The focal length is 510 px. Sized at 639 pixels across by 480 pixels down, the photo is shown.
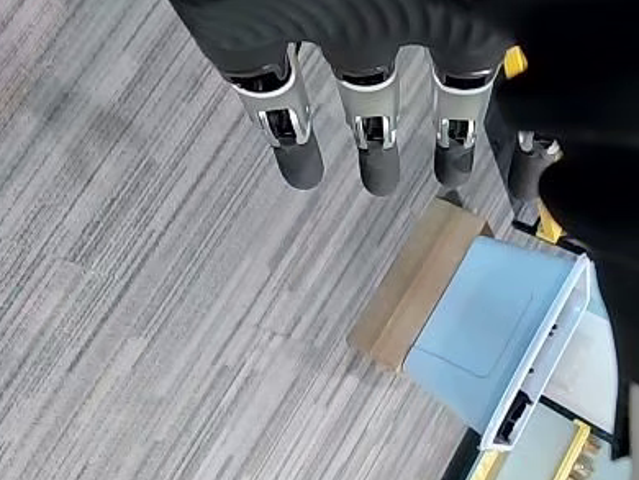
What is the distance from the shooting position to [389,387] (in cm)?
118.8

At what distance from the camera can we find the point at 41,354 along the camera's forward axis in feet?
2.029

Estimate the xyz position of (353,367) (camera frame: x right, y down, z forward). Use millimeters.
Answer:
(69, 264, 1041)

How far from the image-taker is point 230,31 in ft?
0.323

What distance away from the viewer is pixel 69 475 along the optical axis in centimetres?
68.2

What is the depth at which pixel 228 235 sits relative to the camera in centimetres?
73.0

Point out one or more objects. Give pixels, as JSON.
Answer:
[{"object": "box", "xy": [489, 344]}]

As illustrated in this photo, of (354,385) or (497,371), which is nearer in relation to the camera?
(497,371)

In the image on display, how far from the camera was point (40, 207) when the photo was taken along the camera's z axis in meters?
0.570

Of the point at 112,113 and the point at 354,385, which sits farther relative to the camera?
the point at 354,385

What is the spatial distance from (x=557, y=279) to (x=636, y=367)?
0.878 metres

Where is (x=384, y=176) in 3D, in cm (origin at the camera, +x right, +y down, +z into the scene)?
(2.5, -2.4, 19.5)

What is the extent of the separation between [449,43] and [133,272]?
61.5 cm

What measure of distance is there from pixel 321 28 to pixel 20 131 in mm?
526

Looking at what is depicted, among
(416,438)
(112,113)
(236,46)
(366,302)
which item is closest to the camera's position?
(236,46)

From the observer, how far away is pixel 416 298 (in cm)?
98.2

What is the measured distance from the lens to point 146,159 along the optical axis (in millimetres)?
617

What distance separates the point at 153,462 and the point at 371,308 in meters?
0.461
